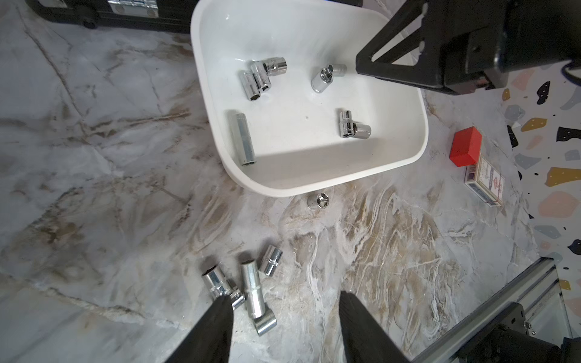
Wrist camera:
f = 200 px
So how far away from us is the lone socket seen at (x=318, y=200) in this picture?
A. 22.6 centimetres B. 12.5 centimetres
A.

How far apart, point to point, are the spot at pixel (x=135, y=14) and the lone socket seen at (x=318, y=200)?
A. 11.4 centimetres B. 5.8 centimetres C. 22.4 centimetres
C.

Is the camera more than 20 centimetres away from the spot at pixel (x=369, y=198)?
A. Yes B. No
A.

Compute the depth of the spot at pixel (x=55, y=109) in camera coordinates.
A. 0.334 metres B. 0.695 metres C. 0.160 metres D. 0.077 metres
C.

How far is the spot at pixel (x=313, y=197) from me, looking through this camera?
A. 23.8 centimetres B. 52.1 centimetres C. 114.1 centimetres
A.

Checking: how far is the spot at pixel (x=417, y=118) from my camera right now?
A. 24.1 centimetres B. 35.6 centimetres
A.

